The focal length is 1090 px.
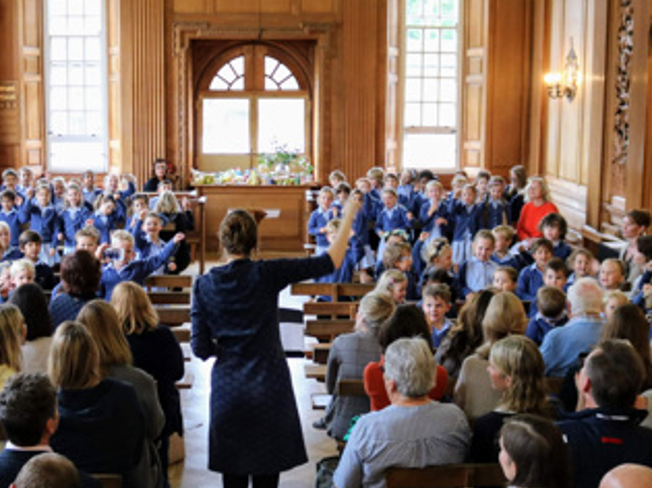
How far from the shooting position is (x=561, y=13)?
1601 centimetres

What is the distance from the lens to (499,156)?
58.0ft

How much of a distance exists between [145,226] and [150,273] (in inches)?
34.5

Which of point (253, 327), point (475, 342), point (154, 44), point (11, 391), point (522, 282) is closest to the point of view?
point (11, 391)

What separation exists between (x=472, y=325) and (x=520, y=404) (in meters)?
1.50

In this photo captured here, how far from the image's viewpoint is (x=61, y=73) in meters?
17.2

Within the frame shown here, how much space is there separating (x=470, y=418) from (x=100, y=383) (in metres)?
1.87

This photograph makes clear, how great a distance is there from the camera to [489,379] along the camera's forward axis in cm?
544

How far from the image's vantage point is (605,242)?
13.2 meters

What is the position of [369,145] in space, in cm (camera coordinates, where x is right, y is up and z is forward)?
(68, 155, 1744)

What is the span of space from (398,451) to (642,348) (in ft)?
5.35

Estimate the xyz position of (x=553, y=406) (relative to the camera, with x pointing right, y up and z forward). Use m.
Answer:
(1.07, -0.77, 5.27)

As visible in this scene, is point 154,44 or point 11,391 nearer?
point 11,391

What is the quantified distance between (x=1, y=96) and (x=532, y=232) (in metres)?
9.05

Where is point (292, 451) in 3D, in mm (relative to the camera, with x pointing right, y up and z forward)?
(-161, -1001, 5255)

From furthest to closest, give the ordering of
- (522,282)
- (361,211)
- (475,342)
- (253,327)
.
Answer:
(361,211), (522,282), (475,342), (253,327)

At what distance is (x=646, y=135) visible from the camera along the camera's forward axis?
41.1ft

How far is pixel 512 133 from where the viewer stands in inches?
696

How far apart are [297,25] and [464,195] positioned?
19.1 feet

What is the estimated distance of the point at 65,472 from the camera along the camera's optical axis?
124 inches

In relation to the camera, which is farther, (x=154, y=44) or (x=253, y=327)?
(x=154, y=44)

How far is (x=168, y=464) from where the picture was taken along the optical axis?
7.09 meters

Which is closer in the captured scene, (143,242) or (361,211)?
(143,242)
